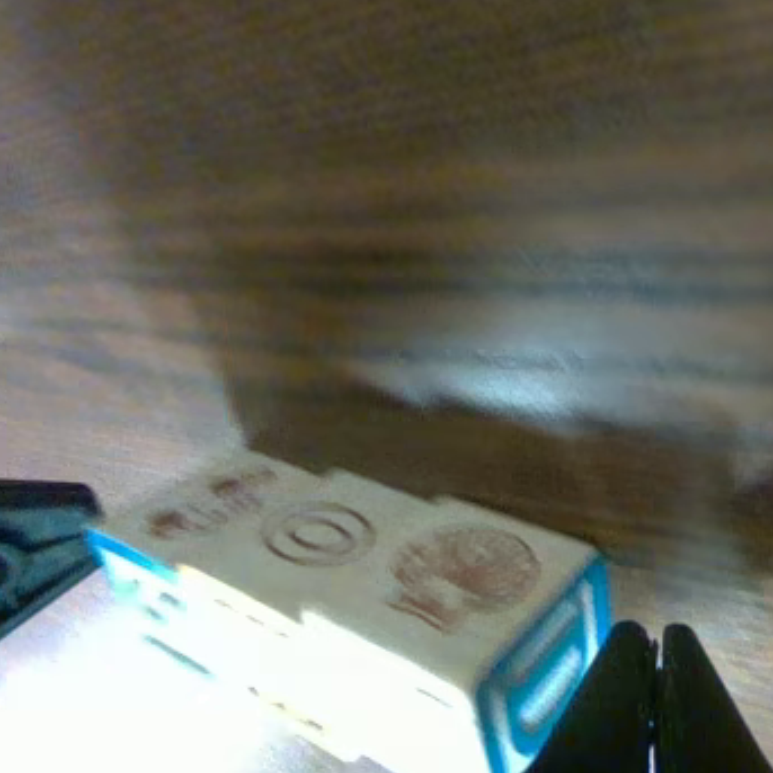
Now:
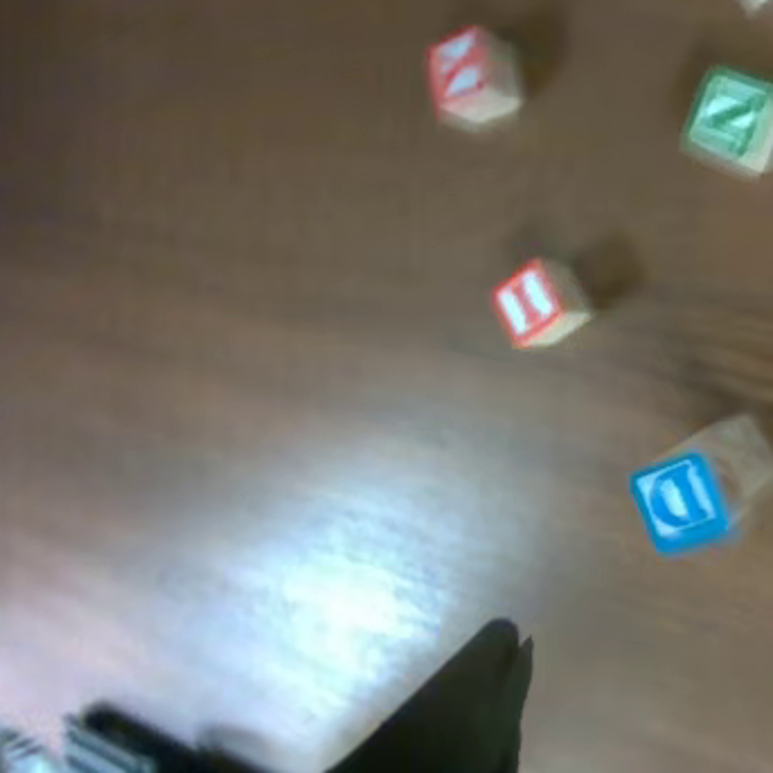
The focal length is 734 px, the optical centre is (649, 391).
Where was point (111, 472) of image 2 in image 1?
out of view
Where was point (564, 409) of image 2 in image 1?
[42, 431]
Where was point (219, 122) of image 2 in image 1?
out of view
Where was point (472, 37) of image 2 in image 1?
out of view
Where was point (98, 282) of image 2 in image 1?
out of view
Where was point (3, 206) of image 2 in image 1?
out of view
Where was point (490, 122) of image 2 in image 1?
out of view
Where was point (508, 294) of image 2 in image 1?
out of view
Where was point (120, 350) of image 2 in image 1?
out of view
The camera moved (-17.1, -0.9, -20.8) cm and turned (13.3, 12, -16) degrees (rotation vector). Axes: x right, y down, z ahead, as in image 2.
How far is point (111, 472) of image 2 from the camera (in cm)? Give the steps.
In image 1: out of view, so can't triangulate
Depth by eye ≈ 50.9 cm
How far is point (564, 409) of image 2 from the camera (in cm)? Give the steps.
In image 1: (42, 431)
Lens distortion: too large to triangulate
Depth by eye ≈ 37.2 cm
